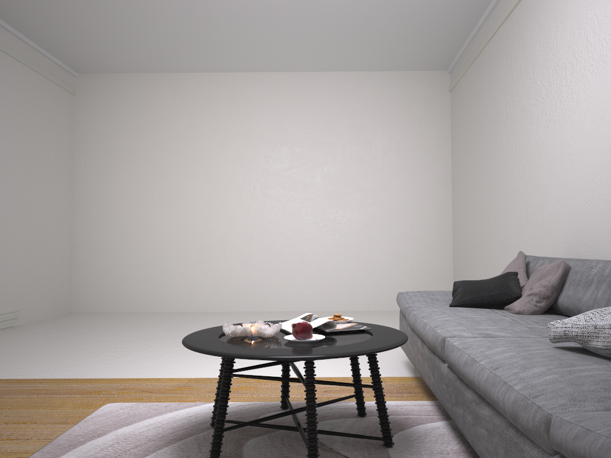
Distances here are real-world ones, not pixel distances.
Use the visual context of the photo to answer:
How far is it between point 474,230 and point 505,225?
1.08m

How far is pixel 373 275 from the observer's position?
7.02 meters

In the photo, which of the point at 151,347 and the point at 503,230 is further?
the point at 503,230

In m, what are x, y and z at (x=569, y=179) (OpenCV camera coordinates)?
(1.66, -0.34, 3.61)

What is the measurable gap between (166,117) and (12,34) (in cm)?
197

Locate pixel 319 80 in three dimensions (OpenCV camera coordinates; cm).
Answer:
(-10, -201, 712)

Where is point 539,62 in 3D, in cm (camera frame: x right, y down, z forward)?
(165, -130, 412)

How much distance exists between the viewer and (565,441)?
1062 millimetres

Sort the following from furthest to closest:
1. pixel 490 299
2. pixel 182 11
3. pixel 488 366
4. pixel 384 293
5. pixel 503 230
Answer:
pixel 384 293, pixel 182 11, pixel 503 230, pixel 490 299, pixel 488 366

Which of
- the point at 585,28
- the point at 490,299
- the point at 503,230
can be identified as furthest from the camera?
the point at 503,230

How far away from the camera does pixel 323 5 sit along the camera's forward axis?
5.19 meters

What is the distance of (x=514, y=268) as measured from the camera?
3361 mm

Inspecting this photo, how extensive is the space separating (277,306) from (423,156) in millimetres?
2798

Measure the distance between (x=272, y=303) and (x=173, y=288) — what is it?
1.34 meters

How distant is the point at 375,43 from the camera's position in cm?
618

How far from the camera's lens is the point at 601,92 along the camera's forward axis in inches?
125

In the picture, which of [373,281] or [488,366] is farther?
[373,281]

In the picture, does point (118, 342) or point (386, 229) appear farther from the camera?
point (386, 229)

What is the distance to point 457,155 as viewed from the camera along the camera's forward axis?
6.75m

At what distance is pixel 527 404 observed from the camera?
4.32 ft

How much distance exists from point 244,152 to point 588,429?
6436 millimetres

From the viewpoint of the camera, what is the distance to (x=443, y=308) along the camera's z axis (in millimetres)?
3047

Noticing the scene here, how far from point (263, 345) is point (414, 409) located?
3.23 ft
